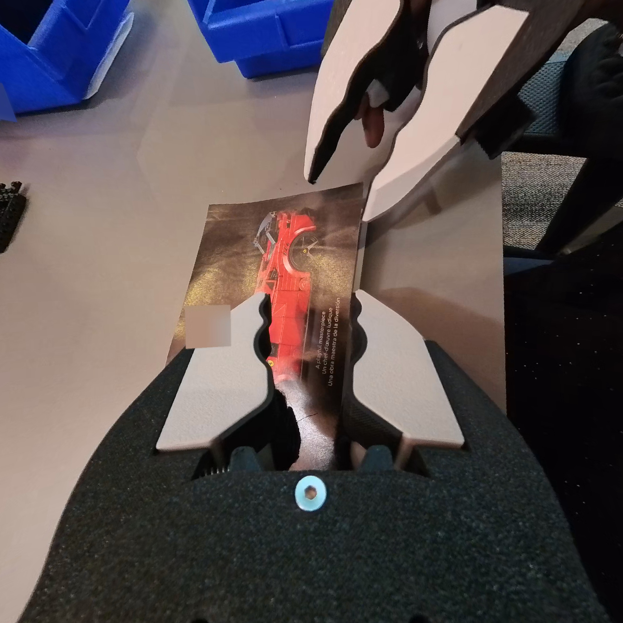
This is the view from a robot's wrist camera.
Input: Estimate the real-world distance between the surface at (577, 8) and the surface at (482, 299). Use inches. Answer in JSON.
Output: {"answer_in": 4.6}
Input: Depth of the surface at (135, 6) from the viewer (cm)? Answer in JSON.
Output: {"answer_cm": 34.1}
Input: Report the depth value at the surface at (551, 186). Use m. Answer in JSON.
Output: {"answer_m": 0.866}
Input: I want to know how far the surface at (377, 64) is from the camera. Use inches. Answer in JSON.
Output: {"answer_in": 5.1}
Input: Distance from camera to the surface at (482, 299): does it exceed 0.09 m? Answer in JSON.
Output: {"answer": true}
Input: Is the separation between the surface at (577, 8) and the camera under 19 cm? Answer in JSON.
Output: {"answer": true}
